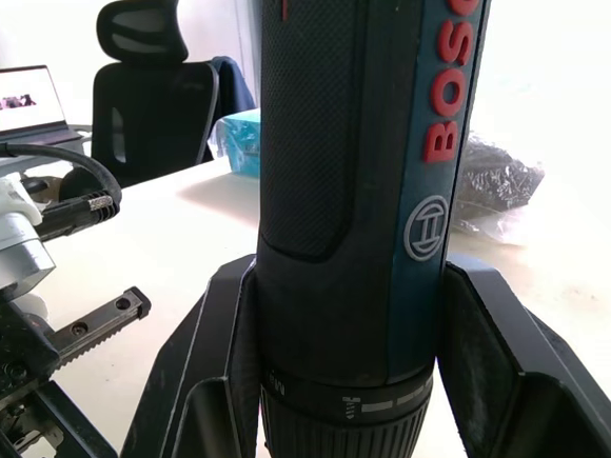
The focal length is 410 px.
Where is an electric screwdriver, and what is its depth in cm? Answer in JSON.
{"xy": [370, 79], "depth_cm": 5.9}
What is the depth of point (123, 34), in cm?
104.0
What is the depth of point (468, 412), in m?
0.070
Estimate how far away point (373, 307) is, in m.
0.070
